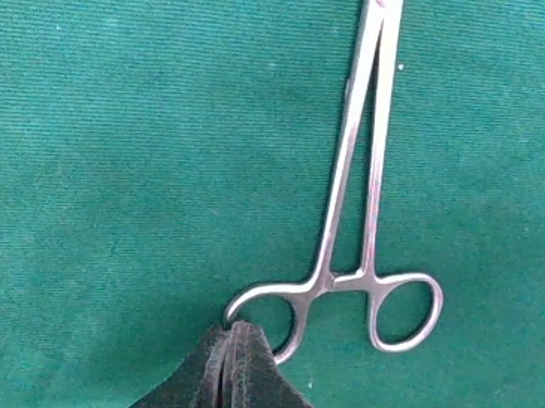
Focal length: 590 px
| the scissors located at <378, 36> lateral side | right |
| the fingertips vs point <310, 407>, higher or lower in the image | higher |
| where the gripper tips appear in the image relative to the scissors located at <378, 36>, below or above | below |
